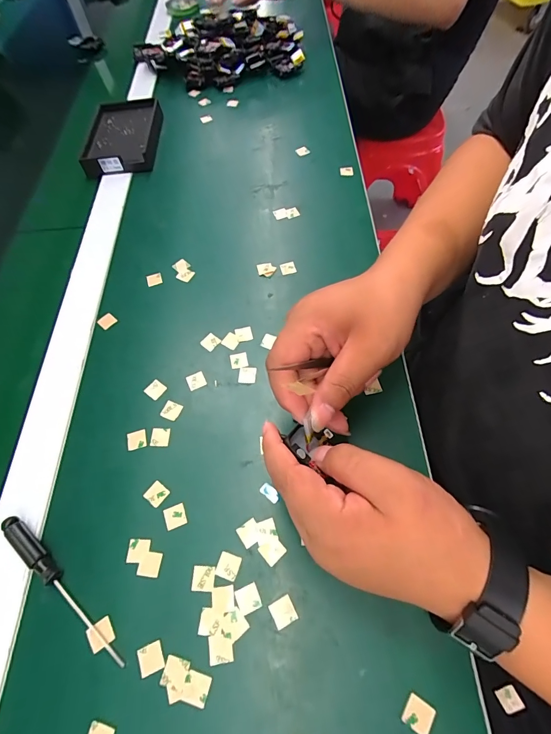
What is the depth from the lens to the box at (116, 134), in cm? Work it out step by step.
Opposite edges: (87, 139), (159, 139)
Physical size across the line of sight ≈ 9.9 cm
Size in the image = 159 - 87 = 72 px
Focal length ≈ 360 px
Depth = focal length · physical size / size in the image = 360 · 9.9 / 72 = 49.5 cm
